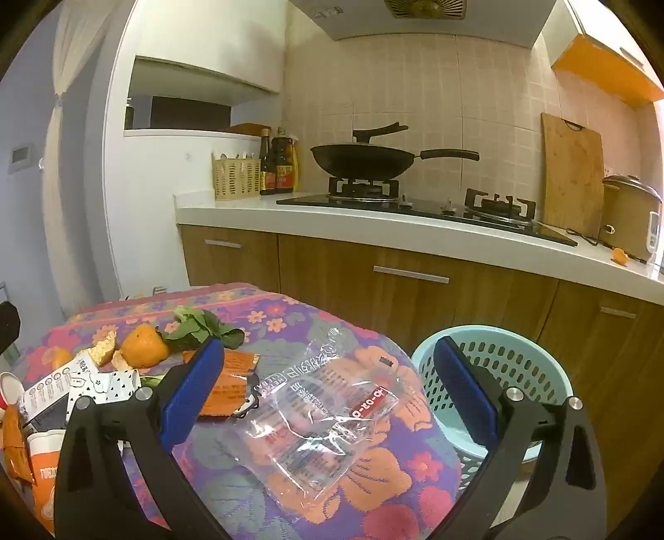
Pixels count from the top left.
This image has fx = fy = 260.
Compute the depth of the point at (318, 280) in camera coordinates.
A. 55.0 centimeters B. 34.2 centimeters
A
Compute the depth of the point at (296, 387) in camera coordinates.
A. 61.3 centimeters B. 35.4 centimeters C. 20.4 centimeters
C
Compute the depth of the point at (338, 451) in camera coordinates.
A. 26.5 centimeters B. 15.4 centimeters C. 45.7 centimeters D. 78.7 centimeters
B
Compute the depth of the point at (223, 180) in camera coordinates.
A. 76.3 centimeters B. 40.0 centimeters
A
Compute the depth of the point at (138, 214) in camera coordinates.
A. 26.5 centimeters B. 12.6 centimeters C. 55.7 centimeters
C
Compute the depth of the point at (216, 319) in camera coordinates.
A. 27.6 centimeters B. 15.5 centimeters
A
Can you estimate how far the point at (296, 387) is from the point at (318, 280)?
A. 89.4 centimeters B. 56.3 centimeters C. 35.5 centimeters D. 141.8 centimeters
C
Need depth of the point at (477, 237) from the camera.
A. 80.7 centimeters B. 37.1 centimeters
B
